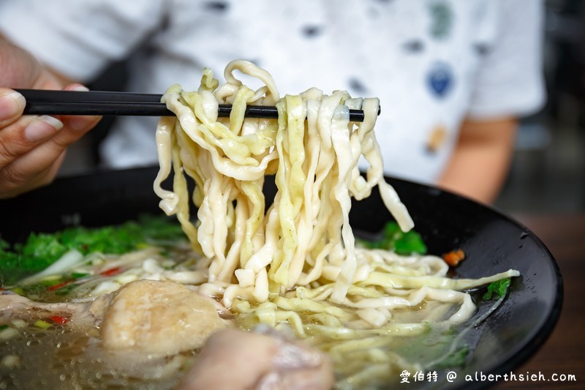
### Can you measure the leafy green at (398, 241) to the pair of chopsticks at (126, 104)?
about 145 millimeters

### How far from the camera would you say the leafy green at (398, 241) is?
about 398 millimeters

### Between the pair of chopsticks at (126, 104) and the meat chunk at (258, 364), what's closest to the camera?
the meat chunk

